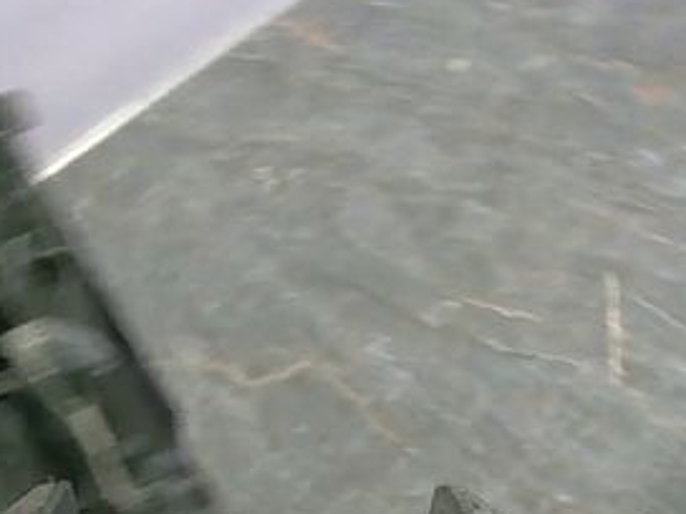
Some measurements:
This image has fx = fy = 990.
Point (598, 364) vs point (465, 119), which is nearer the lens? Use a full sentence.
Of point (598, 364) and point (465, 119), nearest the camera position is point (598, 364).
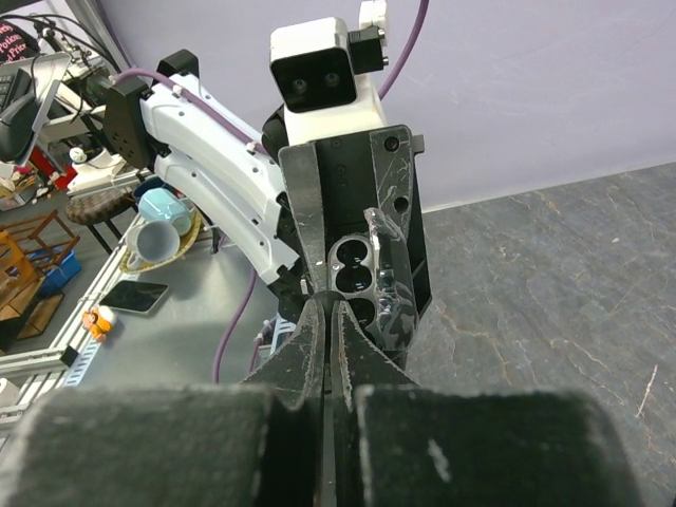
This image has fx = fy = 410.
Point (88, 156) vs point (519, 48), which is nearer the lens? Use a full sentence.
Of point (88, 156) and point (519, 48), nearest the camera position is point (519, 48).
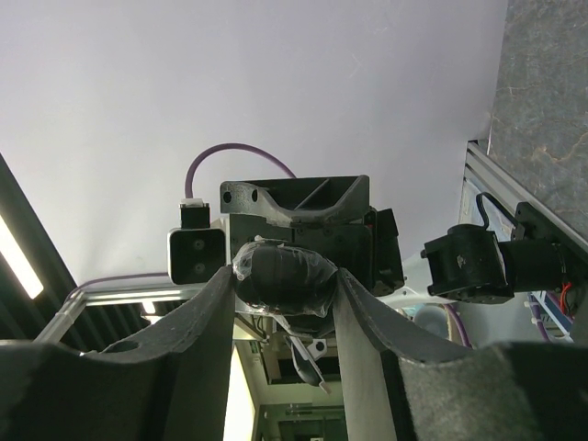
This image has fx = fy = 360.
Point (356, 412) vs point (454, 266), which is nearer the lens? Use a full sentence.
Of point (356, 412) and point (454, 266), nearest the camera position is point (356, 412).
